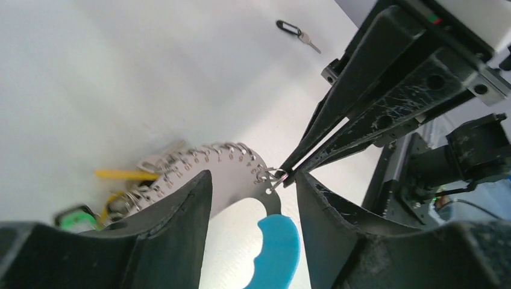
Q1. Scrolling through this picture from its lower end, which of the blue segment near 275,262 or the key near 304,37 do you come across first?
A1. the blue segment

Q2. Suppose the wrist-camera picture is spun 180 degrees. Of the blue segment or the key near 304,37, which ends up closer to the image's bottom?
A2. the key

